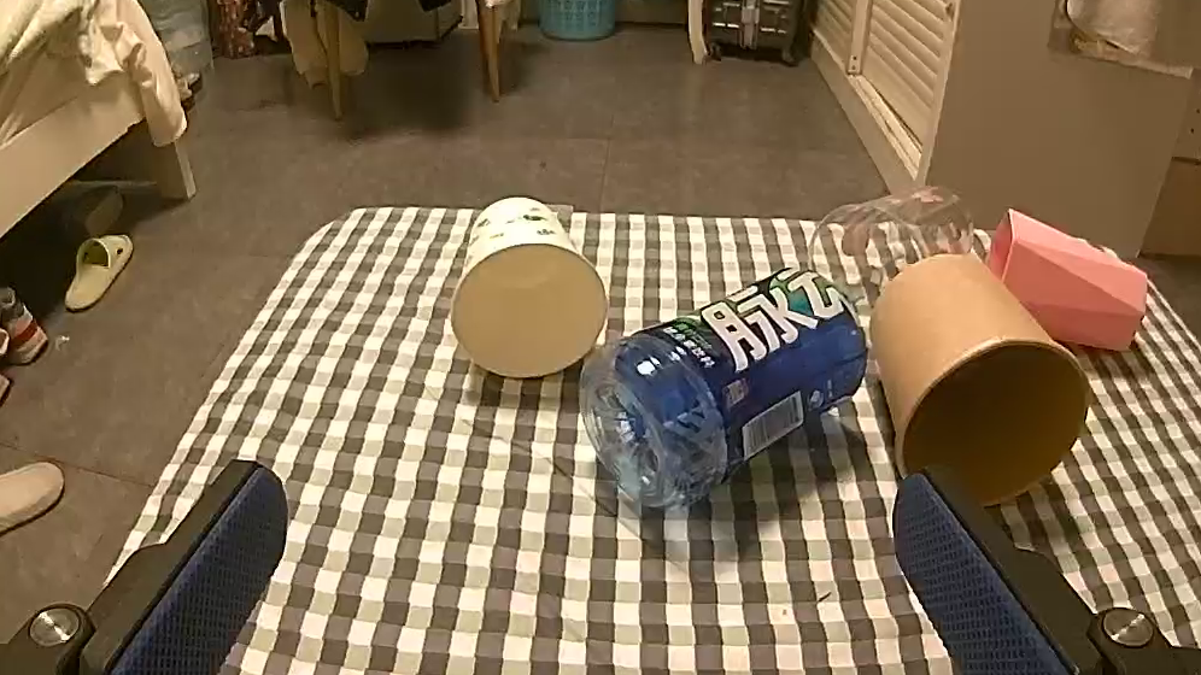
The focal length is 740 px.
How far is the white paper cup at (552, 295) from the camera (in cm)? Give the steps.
Real size ≈ 6.9 cm
Edges: (460, 276), (608, 307)
Size in the image = √((608 - 460)² + (307 - 276)²) = 151 px
Depth = focal length · real size / size in the image = 740 · 6.9 / 151 = 33.8 cm
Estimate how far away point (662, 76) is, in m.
2.270
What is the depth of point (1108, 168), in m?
1.266
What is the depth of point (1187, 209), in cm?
131.0
